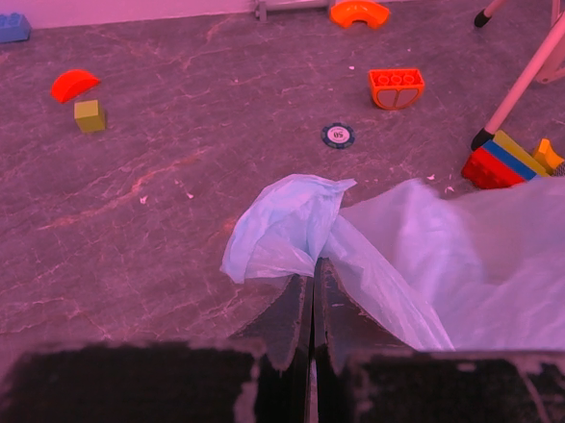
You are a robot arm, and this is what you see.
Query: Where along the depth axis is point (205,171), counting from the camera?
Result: 467 mm
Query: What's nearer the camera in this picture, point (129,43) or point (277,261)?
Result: point (277,261)
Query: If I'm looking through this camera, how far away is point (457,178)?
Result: 463 mm
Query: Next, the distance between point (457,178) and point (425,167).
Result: 38 mm
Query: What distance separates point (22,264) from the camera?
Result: 407 mm
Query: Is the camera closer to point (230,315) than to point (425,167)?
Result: yes
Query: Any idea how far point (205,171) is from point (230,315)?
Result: 168 mm
